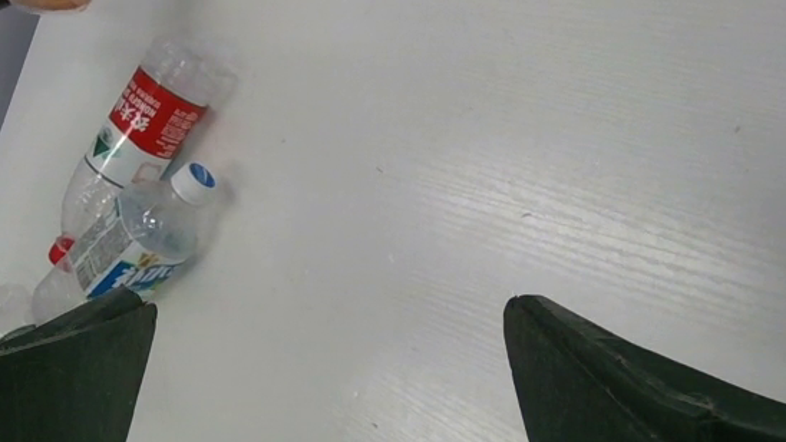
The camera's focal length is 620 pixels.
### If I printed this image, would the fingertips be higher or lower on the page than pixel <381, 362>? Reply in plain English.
The fingertips are higher in the image.

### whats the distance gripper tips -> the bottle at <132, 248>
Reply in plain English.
The separation between the fingertips and the bottle at <132, 248> measures 0.350 meters.

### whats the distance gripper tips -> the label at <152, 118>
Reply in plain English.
The separation between the fingertips and the label at <152, 118> measures 0.384 meters.

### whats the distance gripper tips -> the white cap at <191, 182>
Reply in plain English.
The separation between the fingertips and the white cap at <191, 182> measures 0.336 meters.

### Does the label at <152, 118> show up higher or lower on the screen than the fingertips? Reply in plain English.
The label at <152, 118> is higher in the image.

